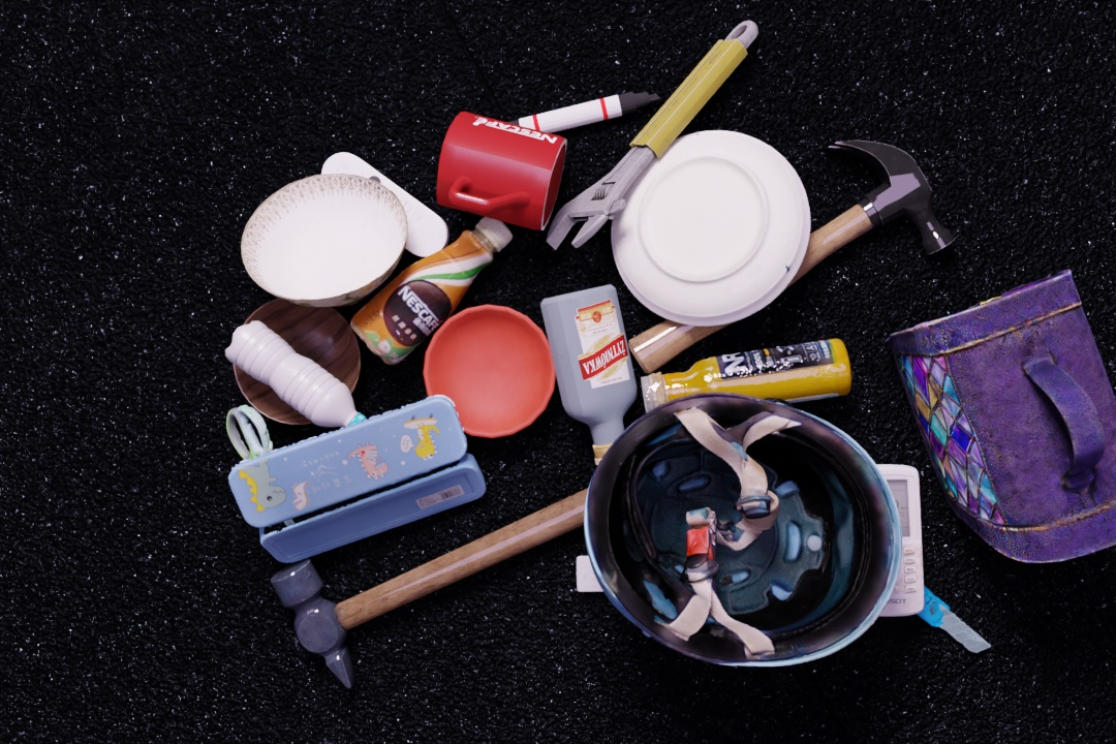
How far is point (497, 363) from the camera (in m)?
0.868
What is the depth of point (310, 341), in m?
0.876
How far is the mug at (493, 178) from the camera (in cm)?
83.7
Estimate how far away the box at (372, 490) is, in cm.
85.7
